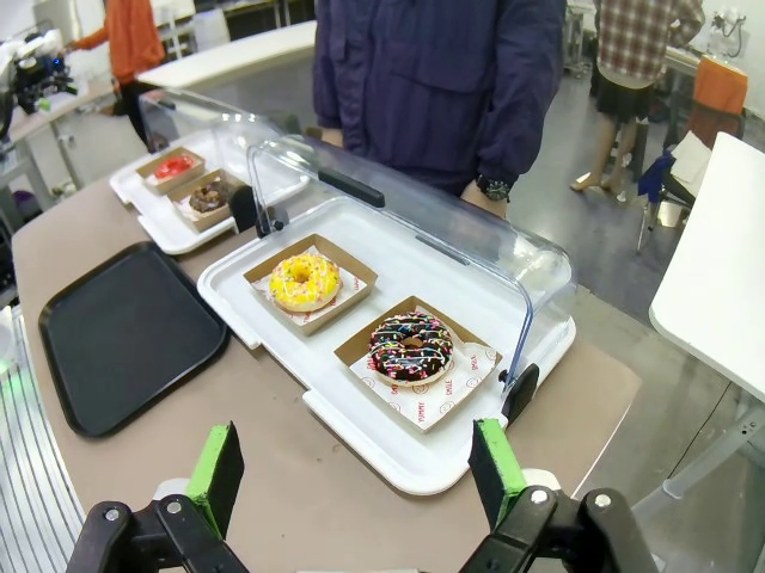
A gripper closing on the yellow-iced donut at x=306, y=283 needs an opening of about 0.094 meters.
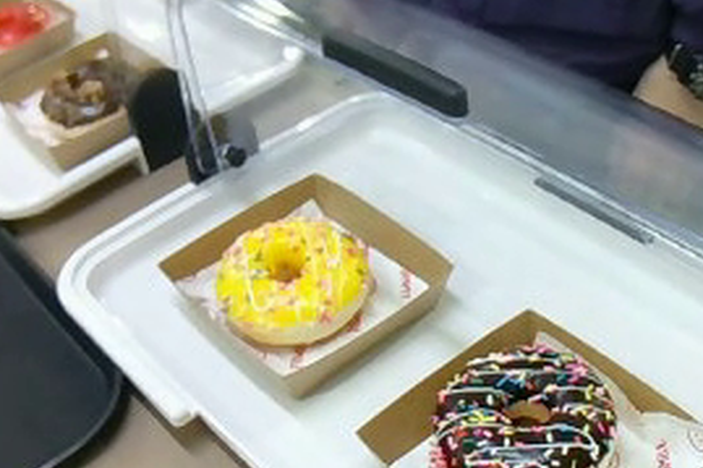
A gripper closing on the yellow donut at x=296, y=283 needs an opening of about 0.095 meters.
